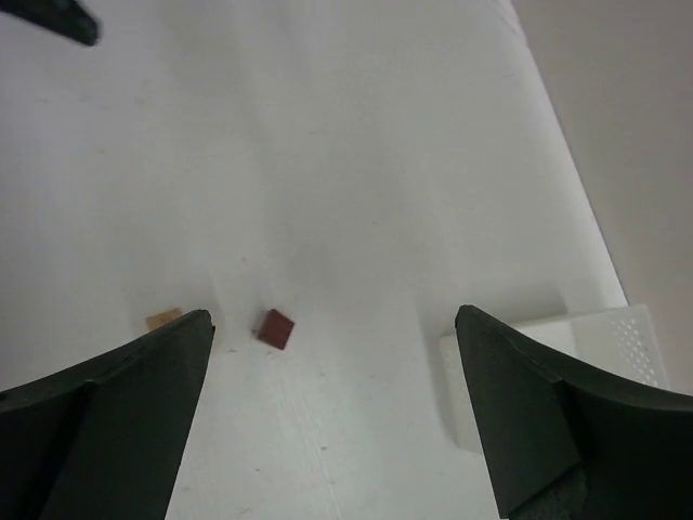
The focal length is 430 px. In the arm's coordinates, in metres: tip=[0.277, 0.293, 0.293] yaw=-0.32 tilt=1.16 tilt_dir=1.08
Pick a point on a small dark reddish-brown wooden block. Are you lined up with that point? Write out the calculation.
Small dark reddish-brown wooden block: at (275, 330)
Where the gripper would land if lowered straight down: (241, 355)
Error right in the picture ≈ 0.028 m
Error up in the picture ≈ 0.022 m
Picture right, in the arm's axes = (cos(yaw), sin(yaw)) = (cos(-0.32), sin(-0.32)) = (0.949, -0.315)
Picture up, in the arm's axes = (-sin(yaw), cos(yaw)) = (0.315, 0.949)
Move = error right * picture right + error up * picture up = 0.028 * (0.949, -0.315) + 0.022 * (0.315, 0.949) = (0.034, 0.012) m
New position = tip + move = (0.277, 0.293) + (0.034, 0.012) = (0.311, 0.305) m
Distance to move = sqrt(0.034^2 + 0.012^2) = 0.036 m
Lined up (within 0.02 m)? 0.036 >= 0.02, so no
